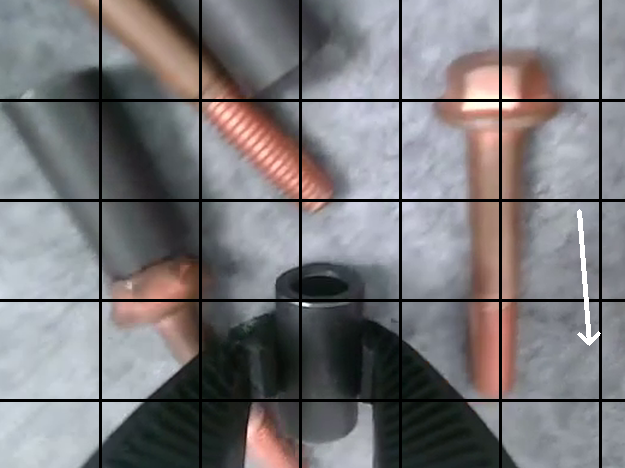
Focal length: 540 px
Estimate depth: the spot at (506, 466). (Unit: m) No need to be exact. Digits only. 0.08
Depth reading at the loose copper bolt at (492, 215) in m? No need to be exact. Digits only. 0.10
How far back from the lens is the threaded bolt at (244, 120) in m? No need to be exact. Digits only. 0.09
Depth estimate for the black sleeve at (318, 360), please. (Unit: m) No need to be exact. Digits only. 0.10
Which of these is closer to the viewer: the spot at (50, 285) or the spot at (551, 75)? spot at (551, 75)
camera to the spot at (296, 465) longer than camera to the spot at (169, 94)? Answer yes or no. yes
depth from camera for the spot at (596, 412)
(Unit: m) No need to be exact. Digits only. 0.13
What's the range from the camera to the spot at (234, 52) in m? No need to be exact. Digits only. 0.08
